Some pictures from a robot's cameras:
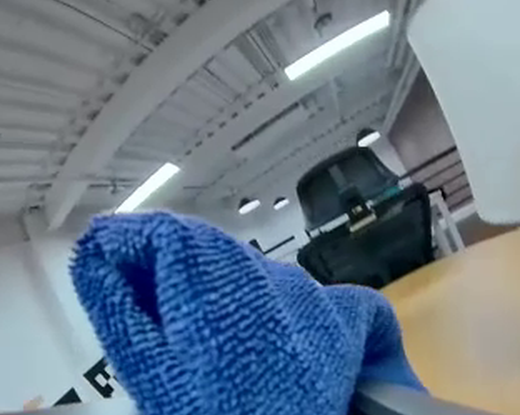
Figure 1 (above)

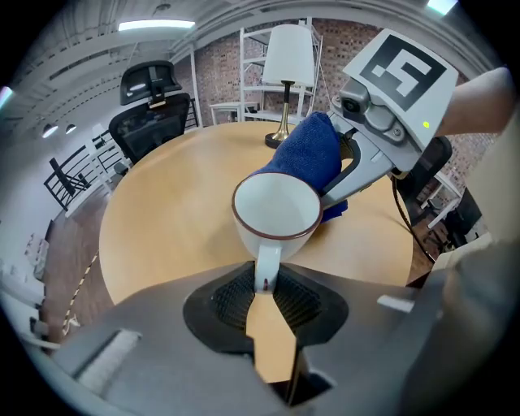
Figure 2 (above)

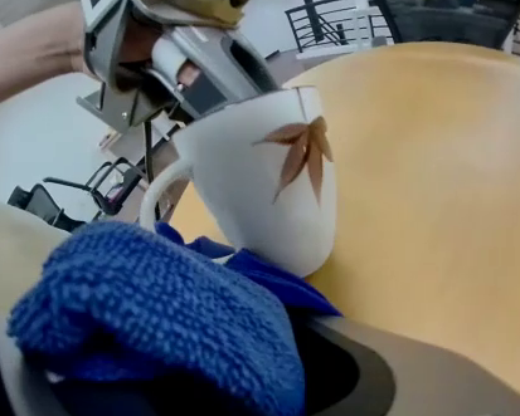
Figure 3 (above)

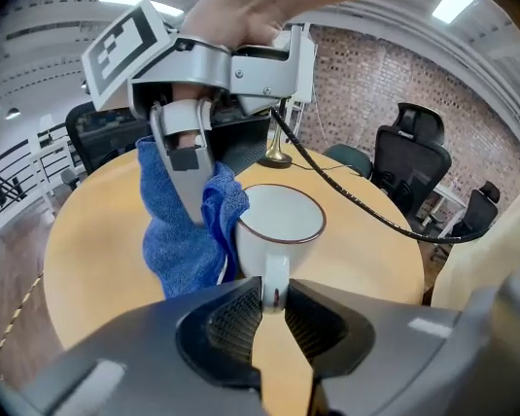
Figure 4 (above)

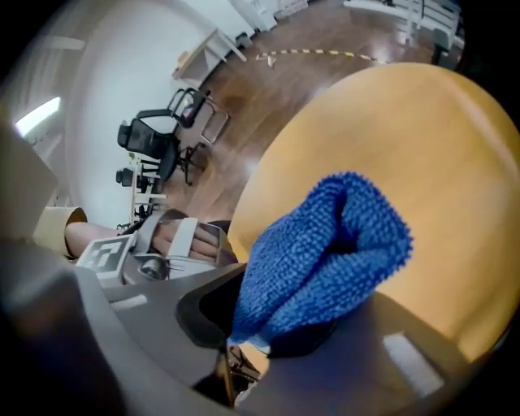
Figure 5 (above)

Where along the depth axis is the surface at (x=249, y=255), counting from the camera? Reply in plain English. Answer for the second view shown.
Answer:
In camera coordinates, the surface at (x=249, y=255) has a depth of 0.16 metres.
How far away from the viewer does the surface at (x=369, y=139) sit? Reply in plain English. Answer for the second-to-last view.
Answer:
The distance from the camera to the surface at (x=369, y=139) is 1.64 metres.
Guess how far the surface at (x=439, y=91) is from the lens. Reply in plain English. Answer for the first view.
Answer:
The distance between the camera and the surface at (x=439, y=91) comes out to 0.18 metres.
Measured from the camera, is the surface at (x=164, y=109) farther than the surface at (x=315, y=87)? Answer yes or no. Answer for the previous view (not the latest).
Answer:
no
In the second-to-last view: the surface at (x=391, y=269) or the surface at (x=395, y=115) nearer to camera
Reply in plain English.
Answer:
Comparing the surface at (x=391, y=269) with the surface at (x=395, y=115), the nearer to the camera is the surface at (x=391, y=269).
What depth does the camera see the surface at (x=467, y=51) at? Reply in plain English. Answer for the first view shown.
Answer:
The surface at (x=467, y=51) sits 0.13 metres from the camera.
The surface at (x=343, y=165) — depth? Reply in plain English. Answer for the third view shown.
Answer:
Judging by eye, the surface at (x=343, y=165) is 0.18 metres from the camera.
